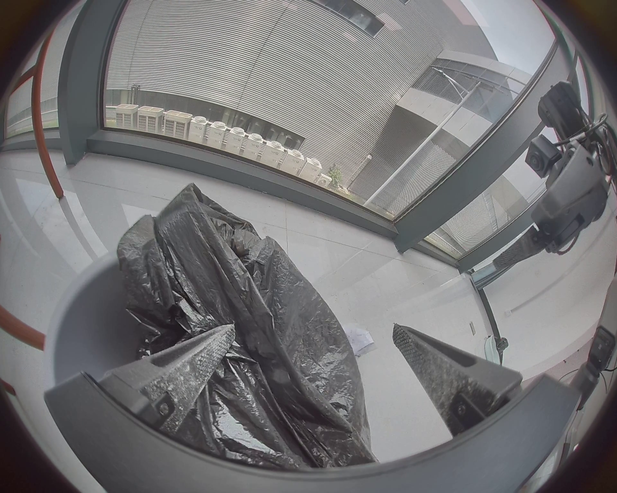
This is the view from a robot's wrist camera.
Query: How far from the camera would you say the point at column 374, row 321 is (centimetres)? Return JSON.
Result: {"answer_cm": 48.2}
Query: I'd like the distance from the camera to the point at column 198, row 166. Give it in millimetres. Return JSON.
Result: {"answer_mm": 432}
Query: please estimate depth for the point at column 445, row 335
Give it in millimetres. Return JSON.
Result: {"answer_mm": 674}
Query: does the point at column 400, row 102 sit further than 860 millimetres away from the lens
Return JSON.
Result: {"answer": false}
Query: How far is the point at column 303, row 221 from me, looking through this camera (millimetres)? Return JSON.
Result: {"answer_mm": 577}
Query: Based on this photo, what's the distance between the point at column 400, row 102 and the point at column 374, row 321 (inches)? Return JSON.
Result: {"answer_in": 28.5}
